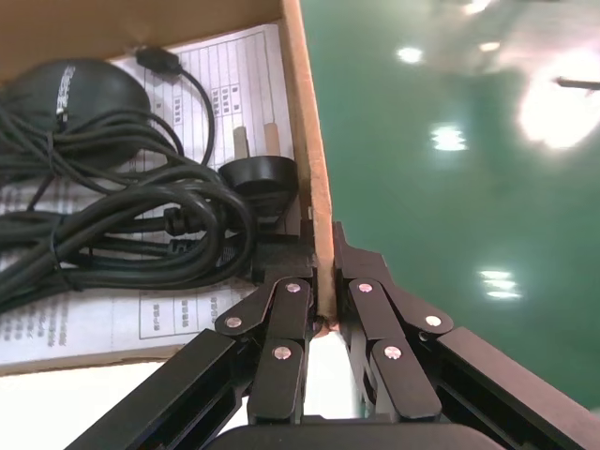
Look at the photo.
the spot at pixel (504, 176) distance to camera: 572 millimetres
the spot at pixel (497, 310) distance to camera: 481 millimetres
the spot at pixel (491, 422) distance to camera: 83 millimetres
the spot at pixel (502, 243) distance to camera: 524 millimetres
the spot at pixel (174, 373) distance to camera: 84 millimetres
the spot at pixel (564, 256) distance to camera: 525 millimetres
